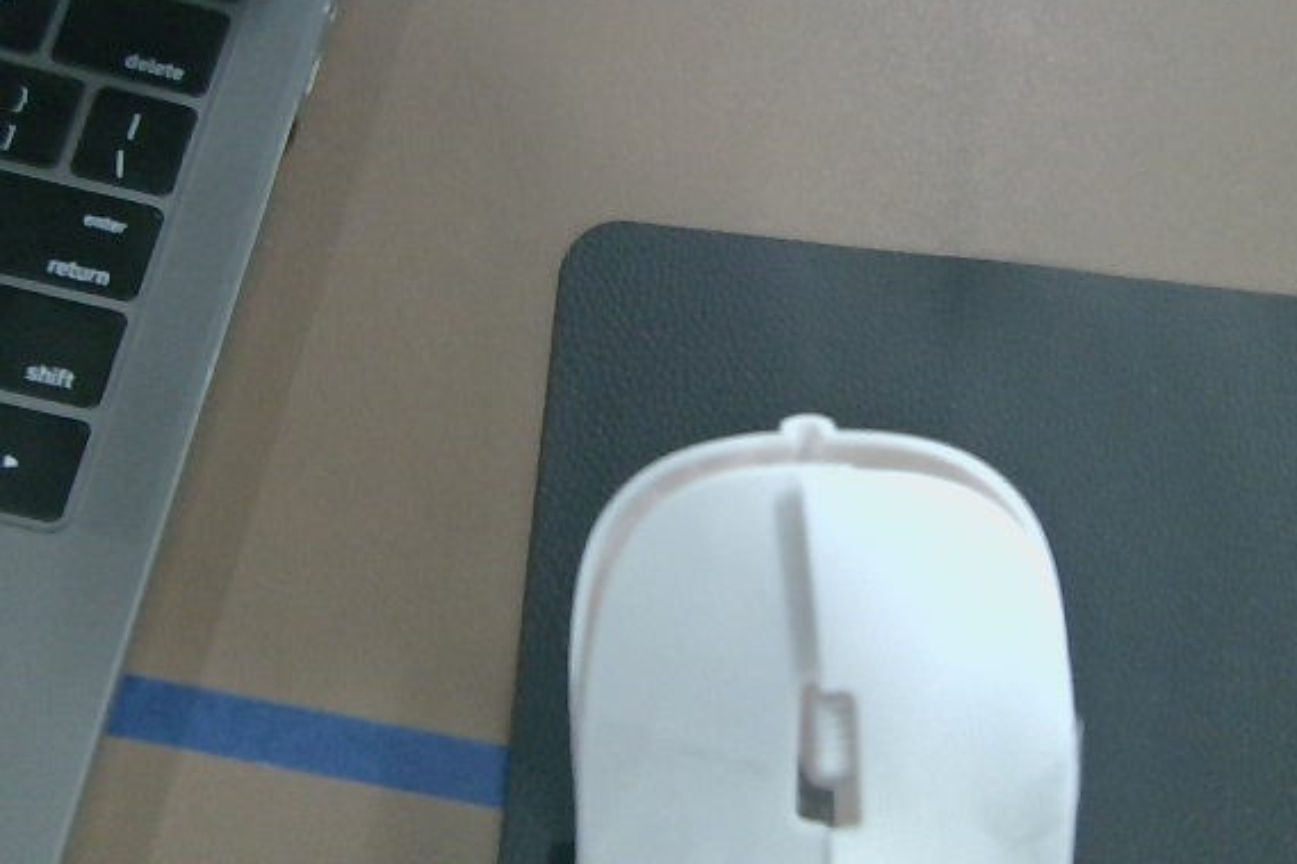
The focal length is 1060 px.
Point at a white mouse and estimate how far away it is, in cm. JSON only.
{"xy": [817, 671], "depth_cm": 15.5}
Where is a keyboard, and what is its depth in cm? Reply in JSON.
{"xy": [115, 19], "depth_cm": 17.9}
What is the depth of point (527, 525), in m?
0.184
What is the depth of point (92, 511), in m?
0.166
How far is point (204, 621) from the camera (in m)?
0.174
